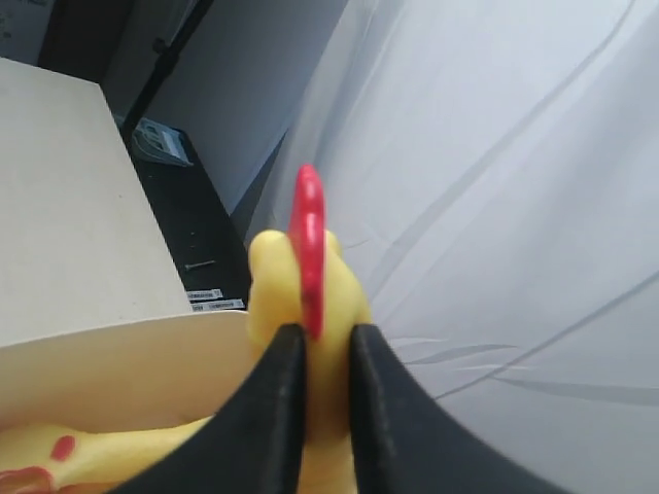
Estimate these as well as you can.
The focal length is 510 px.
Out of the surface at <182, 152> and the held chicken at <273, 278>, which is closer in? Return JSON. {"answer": "held chicken at <273, 278>"}
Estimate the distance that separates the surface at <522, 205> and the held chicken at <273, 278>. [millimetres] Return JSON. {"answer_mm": 382}
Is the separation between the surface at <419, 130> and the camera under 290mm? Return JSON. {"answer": false}
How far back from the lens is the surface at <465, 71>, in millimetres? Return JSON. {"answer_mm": 515}
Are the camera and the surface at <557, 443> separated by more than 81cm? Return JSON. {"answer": false}
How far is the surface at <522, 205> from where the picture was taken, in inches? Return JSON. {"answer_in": 17.8}
